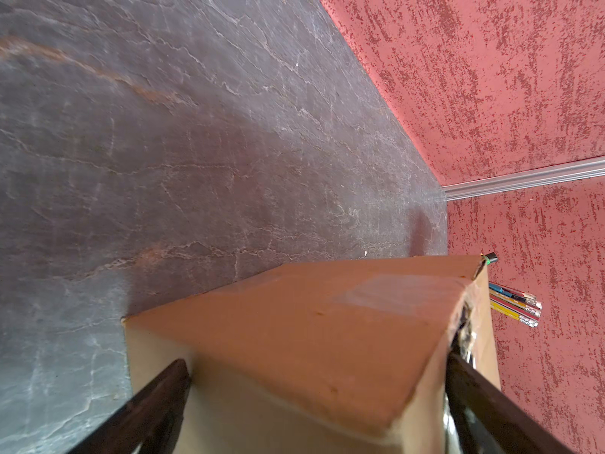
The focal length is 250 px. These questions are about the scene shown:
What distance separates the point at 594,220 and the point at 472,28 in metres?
0.539

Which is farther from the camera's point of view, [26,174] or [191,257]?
[191,257]

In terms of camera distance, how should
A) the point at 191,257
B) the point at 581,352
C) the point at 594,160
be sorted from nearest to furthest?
the point at 191,257 → the point at 581,352 → the point at 594,160

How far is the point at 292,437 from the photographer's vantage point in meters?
0.064

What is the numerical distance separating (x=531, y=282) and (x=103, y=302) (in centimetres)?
82.2

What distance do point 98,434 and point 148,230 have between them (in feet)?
0.393

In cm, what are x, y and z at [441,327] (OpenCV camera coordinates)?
(4.2, 2.8, 7.5)

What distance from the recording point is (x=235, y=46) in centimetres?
22.8

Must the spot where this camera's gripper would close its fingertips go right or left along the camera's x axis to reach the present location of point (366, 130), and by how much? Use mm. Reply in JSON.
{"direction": "right", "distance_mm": 98}

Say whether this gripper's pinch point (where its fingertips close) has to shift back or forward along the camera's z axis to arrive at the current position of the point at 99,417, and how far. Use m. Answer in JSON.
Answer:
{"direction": "forward", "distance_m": 0.047}

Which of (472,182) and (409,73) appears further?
(472,182)

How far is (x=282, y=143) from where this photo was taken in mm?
260

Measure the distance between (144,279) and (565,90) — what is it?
2.158ft

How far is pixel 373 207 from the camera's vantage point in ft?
1.287

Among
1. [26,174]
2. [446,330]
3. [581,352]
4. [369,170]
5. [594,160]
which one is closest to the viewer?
[446,330]

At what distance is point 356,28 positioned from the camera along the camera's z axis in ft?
1.278

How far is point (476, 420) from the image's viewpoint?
7.4 centimetres

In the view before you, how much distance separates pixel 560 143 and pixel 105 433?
81.2 centimetres

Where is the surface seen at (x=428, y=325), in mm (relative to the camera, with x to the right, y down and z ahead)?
(39, 29, 77)

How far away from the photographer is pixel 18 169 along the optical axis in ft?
0.422

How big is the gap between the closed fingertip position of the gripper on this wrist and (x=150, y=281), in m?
0.122

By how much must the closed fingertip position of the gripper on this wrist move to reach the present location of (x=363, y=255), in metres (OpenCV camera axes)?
(0.082, -0.012, 0.263)

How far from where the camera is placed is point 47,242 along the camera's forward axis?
13.3 cm

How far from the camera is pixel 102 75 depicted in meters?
0.156

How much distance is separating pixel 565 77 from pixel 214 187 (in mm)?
575

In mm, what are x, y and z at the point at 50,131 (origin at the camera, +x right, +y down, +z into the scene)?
(-129, -46, 138)
